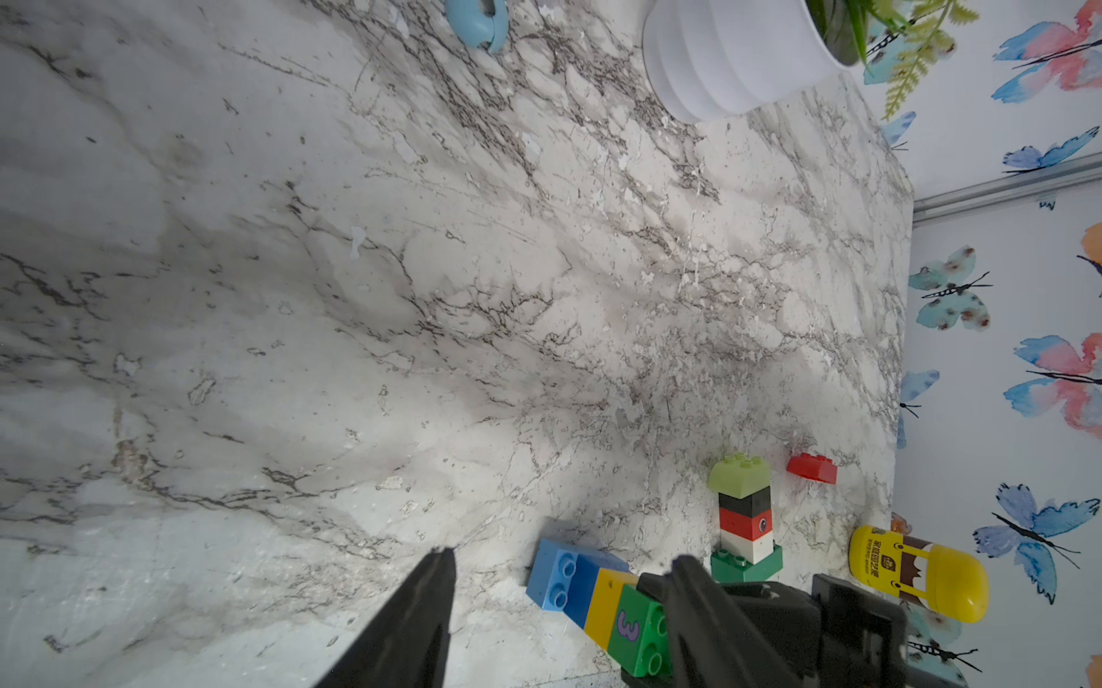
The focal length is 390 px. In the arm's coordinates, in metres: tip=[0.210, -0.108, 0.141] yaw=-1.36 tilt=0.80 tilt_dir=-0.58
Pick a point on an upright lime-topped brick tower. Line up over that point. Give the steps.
Upright lime-topped brick tower: pixel (741, 517)
Where the gripper would land: (406, 466)
Error right in the image ≈ 0.276 m
Error up in the image ≈ -0.073 m
Image right, in the arm's axes = (cos(yaw), sin(yaw)) = (cos(-1.36), sin(-1.36)) = (0.209, -0.978)
Image up, in the arm's axes = (-sin(yaw), cos(yaw)) = (0.978, 0.209)
Move = error right · image right + error up · image up = 0.276 · (0.209, -0.978) + (-0.073) · (0.978, 0.209) = (-0.014, -0.285) m
Target = tip + move = (0.210, -0.108) + (-0.014, -0.285) = (0.196, -0.393) m
Distance to move = √((-0.014)² + (-0.285)²) = 0.285 m
Lined up before moving (within 0.02 m)? 0.285 ≥ 0.02, so no
